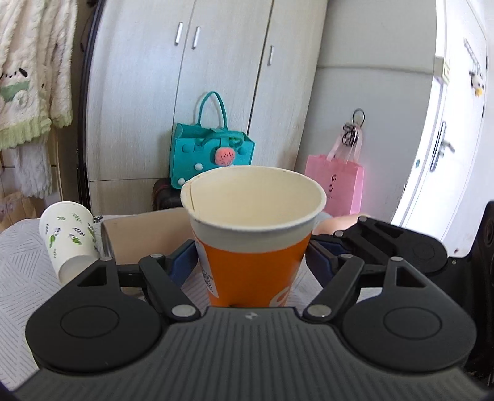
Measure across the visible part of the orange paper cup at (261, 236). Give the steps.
True size ~ 5.9 cm
Endpoints: (194, 236), (310, 236)
Apparent size = 310 - 194 = 116 px
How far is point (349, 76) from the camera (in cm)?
91.3
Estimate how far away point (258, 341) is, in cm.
4.8
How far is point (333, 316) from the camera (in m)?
0.056
